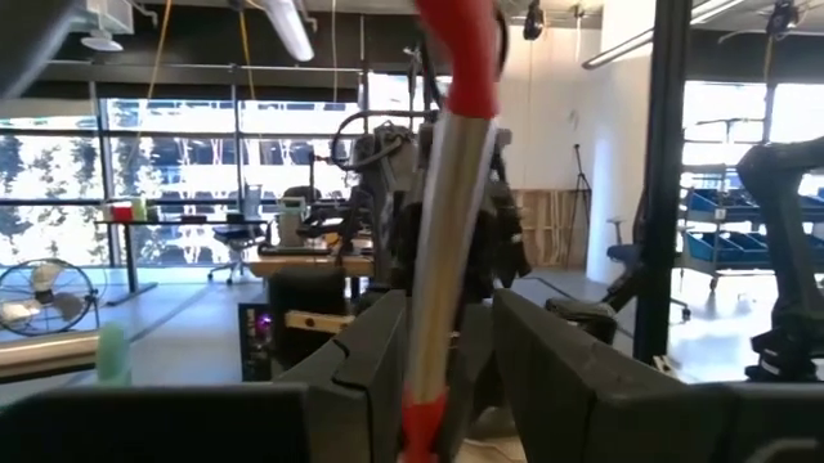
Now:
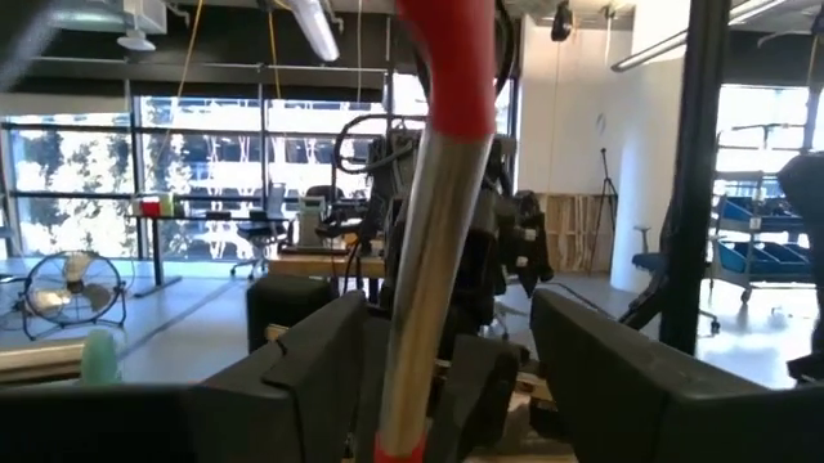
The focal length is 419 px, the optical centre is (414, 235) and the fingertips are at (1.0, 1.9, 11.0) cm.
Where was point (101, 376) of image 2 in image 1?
[116, 369]
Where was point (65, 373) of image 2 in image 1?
[81, 364]
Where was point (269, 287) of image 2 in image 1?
[287, 274]
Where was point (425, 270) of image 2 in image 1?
[444, 244]
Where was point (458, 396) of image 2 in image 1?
[469, 358]
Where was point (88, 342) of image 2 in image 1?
[101, 335]
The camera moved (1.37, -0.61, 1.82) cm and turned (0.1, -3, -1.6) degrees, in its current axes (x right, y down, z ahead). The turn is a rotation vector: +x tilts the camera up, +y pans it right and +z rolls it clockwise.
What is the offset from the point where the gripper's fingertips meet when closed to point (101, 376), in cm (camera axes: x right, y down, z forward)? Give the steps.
Same point in image 1: (116, 369)
Lens distortion: small
Corrected for the turn = (116, 369) rotated by (-0.1, 3, 1.6) degrees = (144, 357)
Disparity in x = 144 − 101 = 43 px
Pixels from centre = 144 − 414 = -270 px
Depth = (focal length × move right − pixels from centre × move ahead) ÷ disparity = (419 × 1.37 − (-270) × 1.82) ÷ 43 = (574.03 − (-491.4)) ÷ 43 = 1065.43 ÷ 43 = 24.8 cm
Right of the camera ≈ -18.9 cm
Down from the camera ≈ 8.4 cm
From the fingertips = (right, down, depth) − fingertips = (-18.9, 8.4, 24.8) − (1.0, 1.9, 11.0) = (-19.9, 6.5, 13.8) cm
Is that point where the fingertips would close? no
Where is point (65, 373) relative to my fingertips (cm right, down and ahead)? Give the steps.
Same point in image 1: (81, 364)
Lens distortion: small
Corrected for the turn = (81, 364) rotated by (-0.1, 3, 1.6) degrees = (112, 351)
Disparity in x = 112 − 65 = 47 px
Pixels from centre = 112 − 414 = -302 px
Depth = (focal length × move right − pixels from centre × move ahead) ÷ disparity = (419 × 1.37 − (-302) × 1.82) ÷ 47 = (574.03 − (-549.64)) ÷ 47 = 1123.67 ÷ 47 = 23.9 cm
Right of the camera ≈ -20.3 cm
Down from the camera ≈ 8.0 cm
From the fingertips = (right, down, depth) − fingertips = (-20.3, 8.0, 23.9) − (1.0, 1.9, 11.0) = (-21.3, 6.1, 12.9) cm
Is that point where the fingertips would close? no
